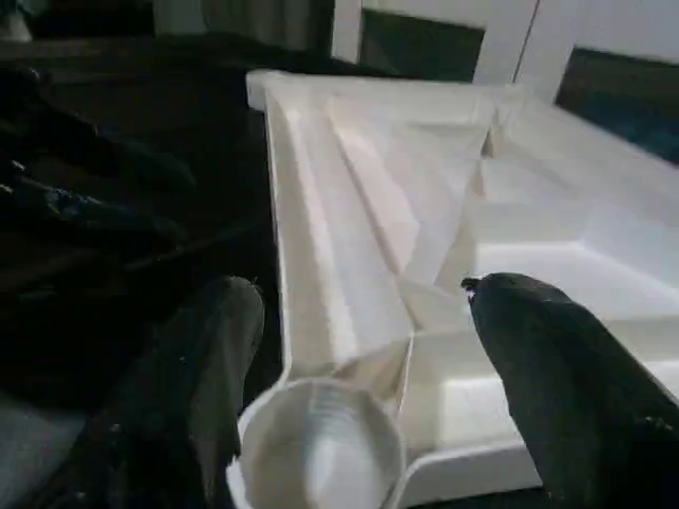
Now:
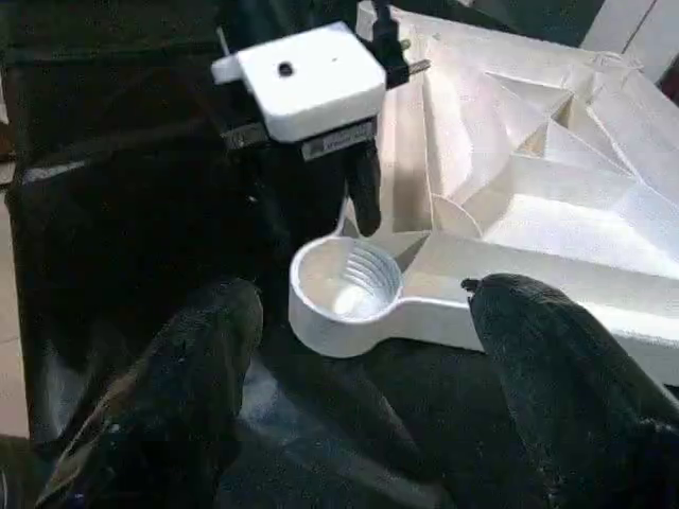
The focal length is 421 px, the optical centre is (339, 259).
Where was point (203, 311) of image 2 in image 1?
on the gripper
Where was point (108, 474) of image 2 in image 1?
on the gripper
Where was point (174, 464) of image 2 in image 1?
on the gripper
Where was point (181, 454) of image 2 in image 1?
on the gripper
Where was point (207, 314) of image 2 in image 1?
on the gripper
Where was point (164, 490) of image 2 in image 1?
on the gripper
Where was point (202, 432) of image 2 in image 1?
on the gripper
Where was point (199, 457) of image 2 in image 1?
on the gripper
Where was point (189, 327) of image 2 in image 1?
on the gripper
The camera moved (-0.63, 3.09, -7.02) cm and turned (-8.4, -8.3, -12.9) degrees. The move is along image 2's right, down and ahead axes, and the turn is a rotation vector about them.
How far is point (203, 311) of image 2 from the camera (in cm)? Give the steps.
Match in image 1: it moves with the camera, so can't triangulate
Depth by eye ≈ 7.7 cm
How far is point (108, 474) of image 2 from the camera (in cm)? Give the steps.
Match in image 1: it moves with the camera, so can't triangulate
Depth by eye ≈ 5.0 cm
